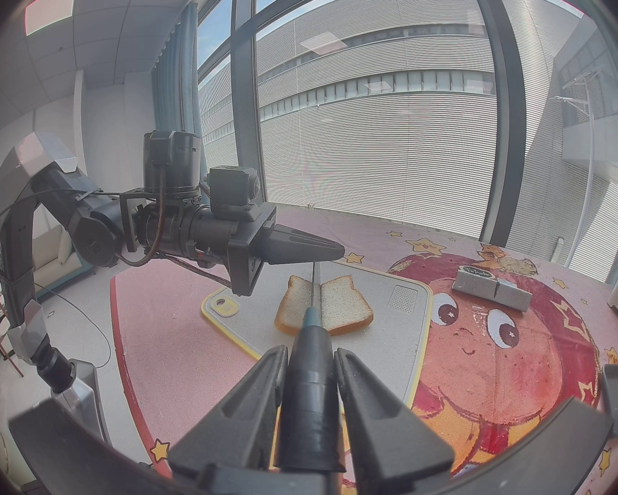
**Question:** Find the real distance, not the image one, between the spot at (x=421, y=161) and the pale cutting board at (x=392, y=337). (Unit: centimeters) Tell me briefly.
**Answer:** Approximately 81.2 centimetres.

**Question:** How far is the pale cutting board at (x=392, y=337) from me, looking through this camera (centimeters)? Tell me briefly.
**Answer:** 16.4 centimetres from the camera.

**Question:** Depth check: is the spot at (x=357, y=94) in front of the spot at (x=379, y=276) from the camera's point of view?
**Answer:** No.

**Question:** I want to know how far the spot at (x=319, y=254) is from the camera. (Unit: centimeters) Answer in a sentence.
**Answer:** The depth is 17.3 centimetres.

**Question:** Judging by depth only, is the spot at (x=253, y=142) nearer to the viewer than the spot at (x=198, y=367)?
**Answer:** No.

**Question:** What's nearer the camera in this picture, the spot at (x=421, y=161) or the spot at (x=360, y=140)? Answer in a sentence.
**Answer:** The spot at (x=421, y=161) is closer.

